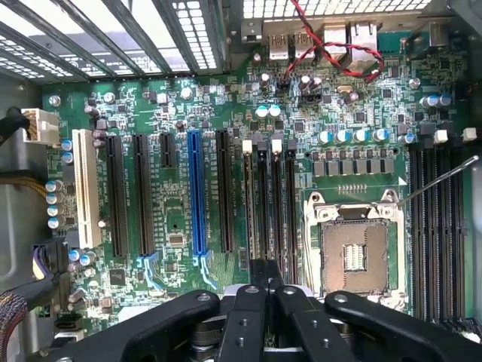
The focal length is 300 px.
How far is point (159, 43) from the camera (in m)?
0.17
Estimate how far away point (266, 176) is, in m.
0.22
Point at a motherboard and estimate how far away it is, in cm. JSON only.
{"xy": [186, 179], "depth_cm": 22.5}
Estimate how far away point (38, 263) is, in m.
0.19
